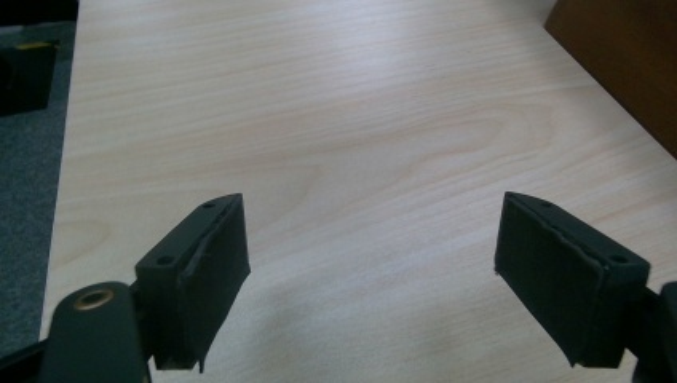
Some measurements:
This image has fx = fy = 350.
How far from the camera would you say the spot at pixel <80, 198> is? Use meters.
0.150

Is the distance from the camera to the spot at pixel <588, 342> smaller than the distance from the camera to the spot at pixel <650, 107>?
Yep

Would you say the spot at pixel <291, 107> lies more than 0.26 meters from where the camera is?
Nope

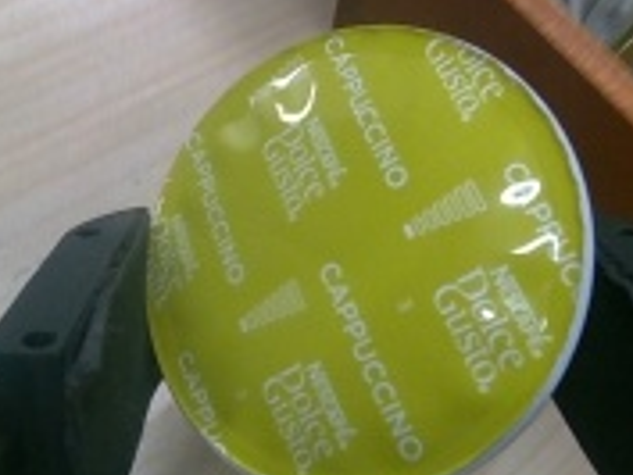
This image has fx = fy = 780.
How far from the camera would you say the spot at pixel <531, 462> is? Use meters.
0.147

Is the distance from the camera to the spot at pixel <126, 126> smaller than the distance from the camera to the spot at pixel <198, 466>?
Nope

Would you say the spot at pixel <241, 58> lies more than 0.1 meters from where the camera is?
Yep

